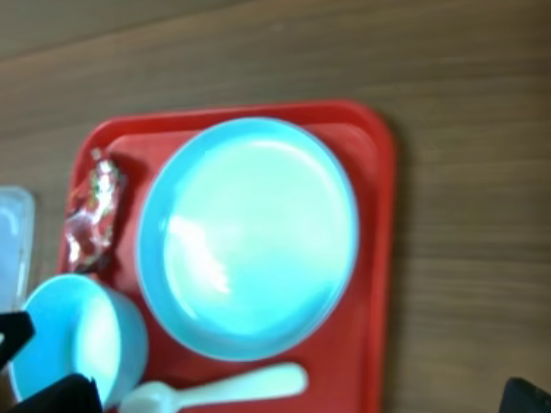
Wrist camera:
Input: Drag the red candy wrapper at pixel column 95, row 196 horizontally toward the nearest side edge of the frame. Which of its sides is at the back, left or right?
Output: right
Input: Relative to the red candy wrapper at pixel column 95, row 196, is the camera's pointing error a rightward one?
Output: yes
